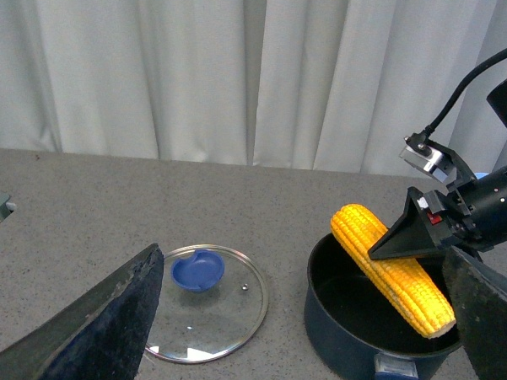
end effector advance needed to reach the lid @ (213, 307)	20.7 cm.
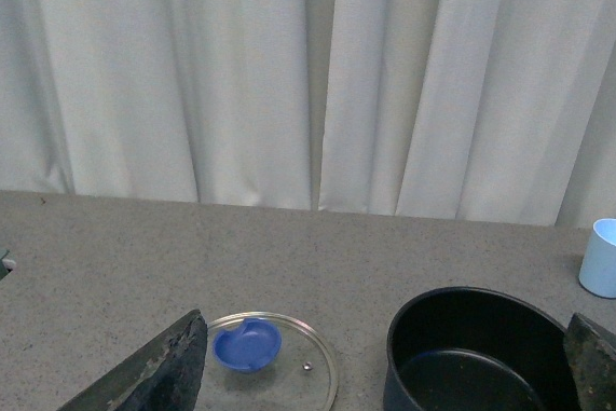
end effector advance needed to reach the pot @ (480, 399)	20.2 cm.
